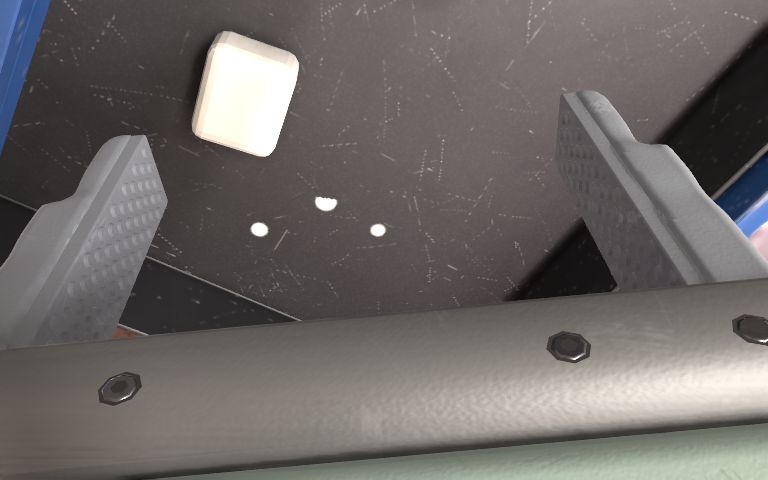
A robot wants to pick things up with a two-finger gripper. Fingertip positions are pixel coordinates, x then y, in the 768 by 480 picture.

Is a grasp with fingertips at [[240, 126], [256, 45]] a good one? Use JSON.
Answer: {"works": false, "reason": "too_narrow"}

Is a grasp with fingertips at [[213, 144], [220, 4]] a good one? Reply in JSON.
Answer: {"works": true}

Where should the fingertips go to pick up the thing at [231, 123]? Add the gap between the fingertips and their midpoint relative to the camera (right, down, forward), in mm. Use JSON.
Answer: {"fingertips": [[187, 67], [306, 106]], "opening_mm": 72, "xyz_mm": [-81, -91, 384]}

